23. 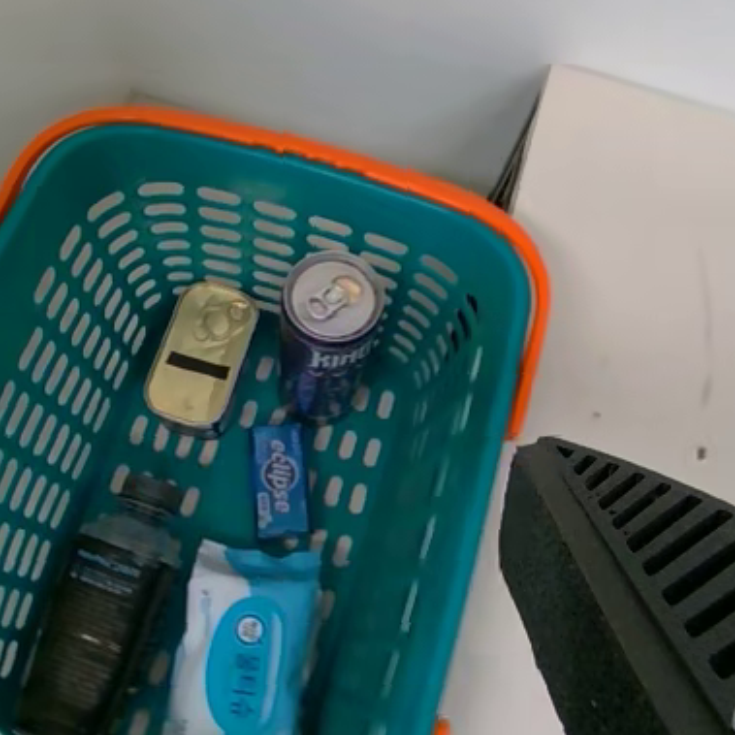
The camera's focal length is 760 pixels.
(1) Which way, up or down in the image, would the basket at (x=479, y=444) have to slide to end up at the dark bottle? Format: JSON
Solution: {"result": "down"}
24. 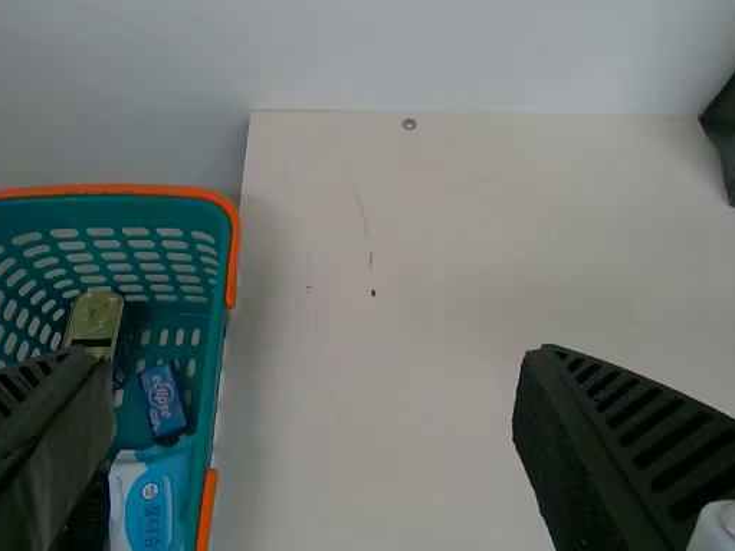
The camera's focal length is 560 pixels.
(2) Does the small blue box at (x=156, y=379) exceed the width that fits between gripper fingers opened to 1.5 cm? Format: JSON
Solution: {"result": true}
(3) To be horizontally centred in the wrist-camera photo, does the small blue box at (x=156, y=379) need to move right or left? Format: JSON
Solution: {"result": "right"}
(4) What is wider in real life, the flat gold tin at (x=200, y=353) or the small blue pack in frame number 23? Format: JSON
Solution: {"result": "flat gold tin"}
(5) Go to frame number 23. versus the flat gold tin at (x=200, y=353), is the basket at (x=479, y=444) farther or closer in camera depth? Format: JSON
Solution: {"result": "closer"}
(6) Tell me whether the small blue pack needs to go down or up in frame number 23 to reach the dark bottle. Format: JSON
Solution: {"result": "down"}
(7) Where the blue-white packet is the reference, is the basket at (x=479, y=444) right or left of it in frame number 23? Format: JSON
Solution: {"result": "right"}
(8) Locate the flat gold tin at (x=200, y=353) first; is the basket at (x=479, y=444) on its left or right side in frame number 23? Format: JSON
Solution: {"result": "right"}
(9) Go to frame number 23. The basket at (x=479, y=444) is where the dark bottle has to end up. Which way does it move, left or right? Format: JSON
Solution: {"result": "right"}
